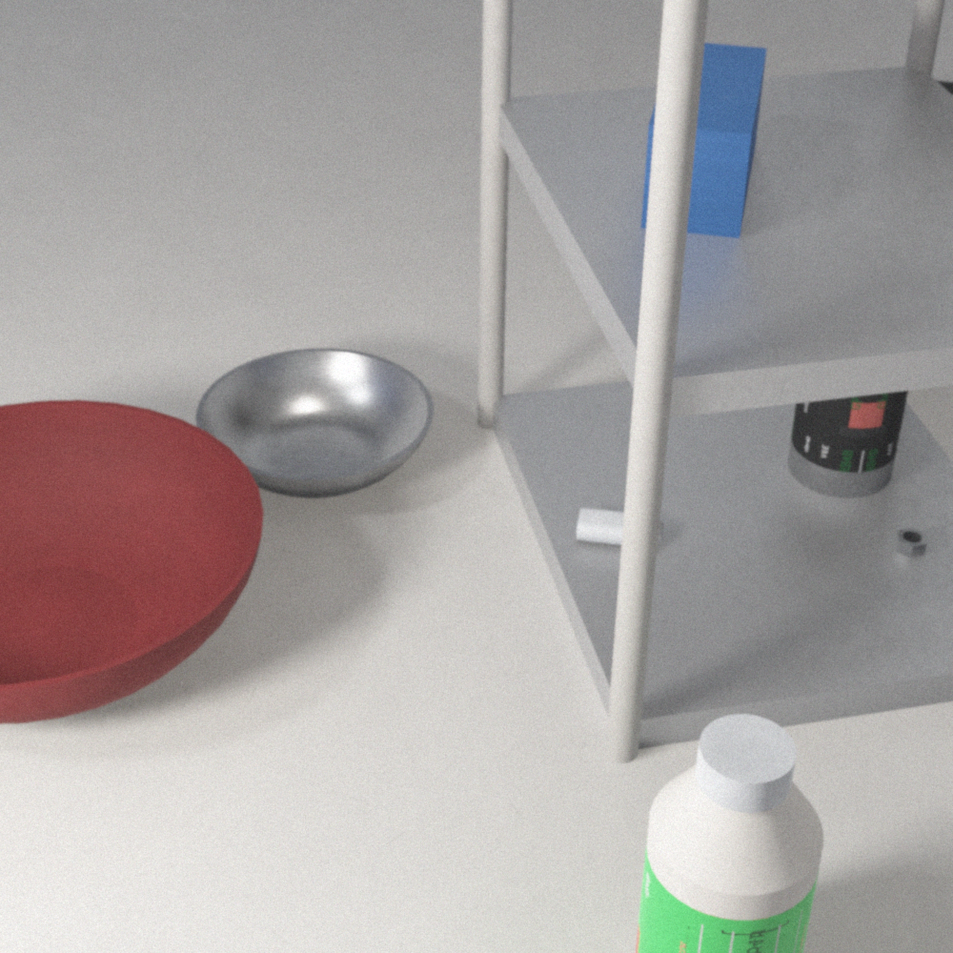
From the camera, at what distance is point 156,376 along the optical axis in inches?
35.88

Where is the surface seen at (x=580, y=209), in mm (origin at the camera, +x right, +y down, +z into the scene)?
(42, -108, 686)

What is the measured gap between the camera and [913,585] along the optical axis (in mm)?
749

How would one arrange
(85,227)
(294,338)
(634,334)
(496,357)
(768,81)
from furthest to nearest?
1. (85,227)
2. (294,338)
3. (496,357)
4. (768,81)
5. (634,334)

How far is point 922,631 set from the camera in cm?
72.4

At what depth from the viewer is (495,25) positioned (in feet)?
2.452

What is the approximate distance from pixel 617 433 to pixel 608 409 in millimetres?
22

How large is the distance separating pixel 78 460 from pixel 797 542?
1.102 ft

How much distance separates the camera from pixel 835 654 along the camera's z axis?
2.336ft

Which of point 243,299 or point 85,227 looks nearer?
point 243,299

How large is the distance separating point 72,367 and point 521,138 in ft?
1.020

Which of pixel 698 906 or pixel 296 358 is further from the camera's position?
pixel 296 358

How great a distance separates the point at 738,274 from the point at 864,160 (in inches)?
4.79

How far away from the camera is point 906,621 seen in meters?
0.729

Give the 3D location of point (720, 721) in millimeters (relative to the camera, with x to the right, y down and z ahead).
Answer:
(77, 78, 535)

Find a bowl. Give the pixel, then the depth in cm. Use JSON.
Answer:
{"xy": [318, 419], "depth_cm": 87.1}

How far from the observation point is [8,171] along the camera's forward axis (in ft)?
3.648

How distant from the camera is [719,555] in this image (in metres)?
0.765
